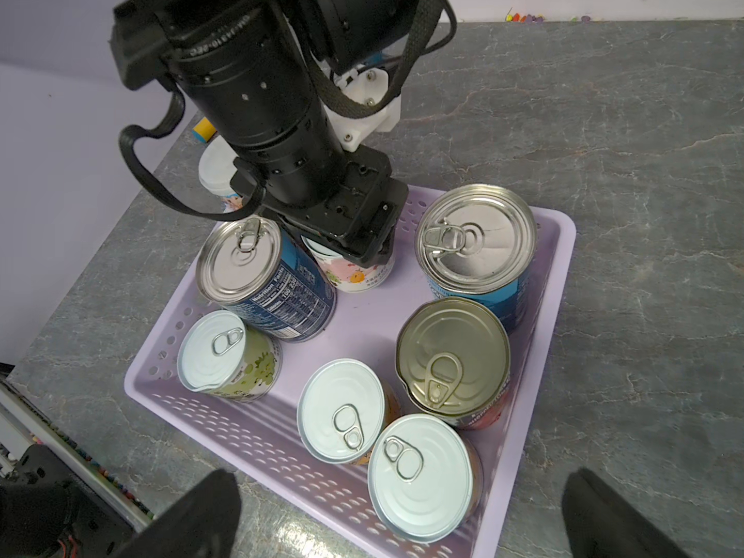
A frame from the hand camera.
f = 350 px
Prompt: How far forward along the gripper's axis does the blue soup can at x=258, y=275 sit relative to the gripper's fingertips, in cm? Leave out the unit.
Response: 20.0

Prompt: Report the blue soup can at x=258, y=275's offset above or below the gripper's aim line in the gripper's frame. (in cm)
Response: down: 2.7

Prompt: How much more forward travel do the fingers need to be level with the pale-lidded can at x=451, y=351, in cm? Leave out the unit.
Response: 12.4

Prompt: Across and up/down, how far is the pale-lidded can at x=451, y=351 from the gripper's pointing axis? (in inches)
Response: right: 1.3, down: 1.7

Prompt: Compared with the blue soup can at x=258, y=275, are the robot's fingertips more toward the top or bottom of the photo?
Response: bottom

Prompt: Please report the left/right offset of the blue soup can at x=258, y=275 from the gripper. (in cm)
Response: left: 11.6

